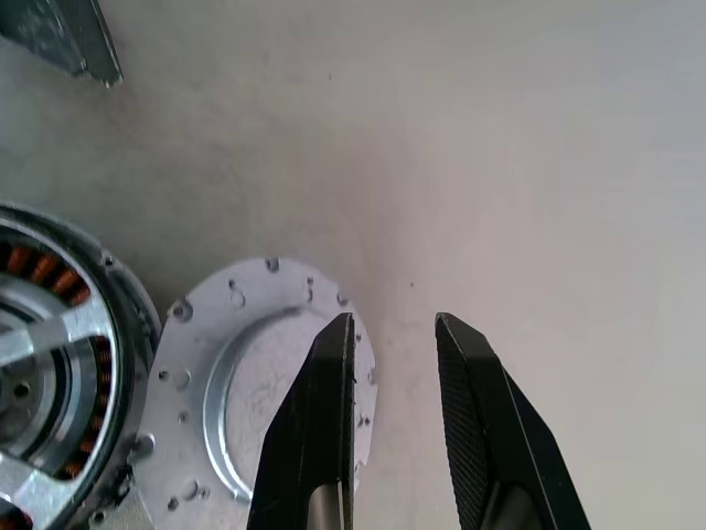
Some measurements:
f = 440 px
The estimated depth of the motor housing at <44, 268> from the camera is 11.0 cm.
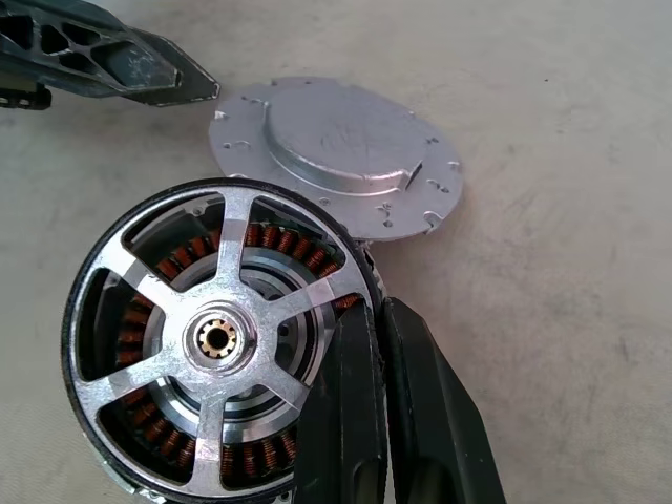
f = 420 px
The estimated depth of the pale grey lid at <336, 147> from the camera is 14.3 cm.
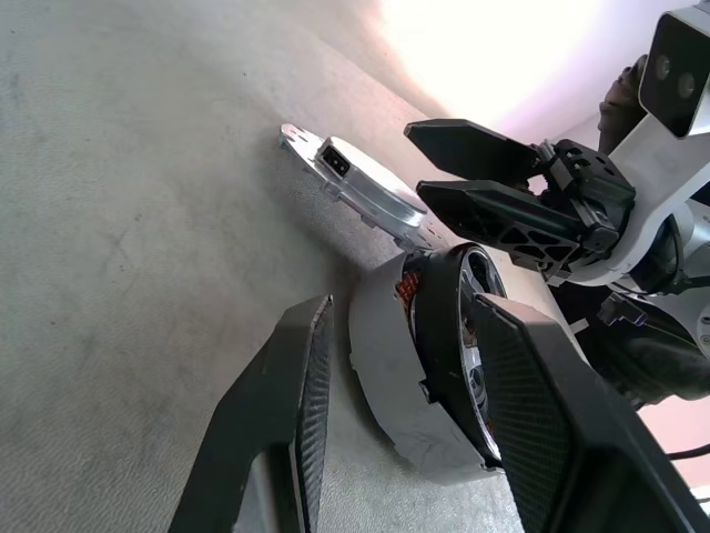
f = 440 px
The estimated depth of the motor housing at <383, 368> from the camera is 15.2 cm.
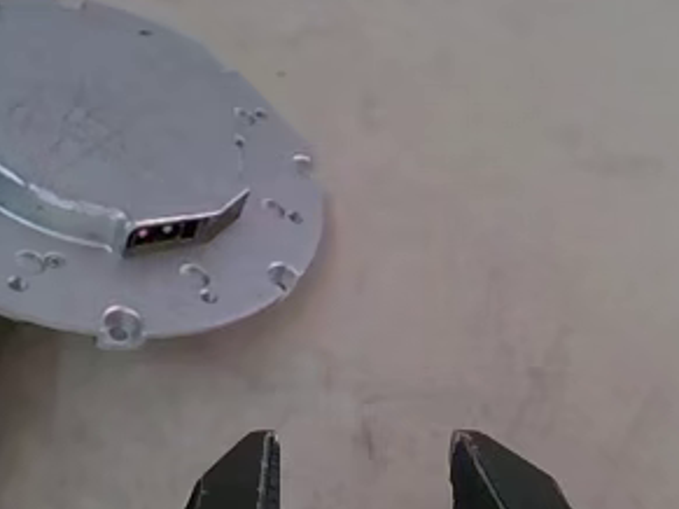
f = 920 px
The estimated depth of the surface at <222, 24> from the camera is 22.0 cm.
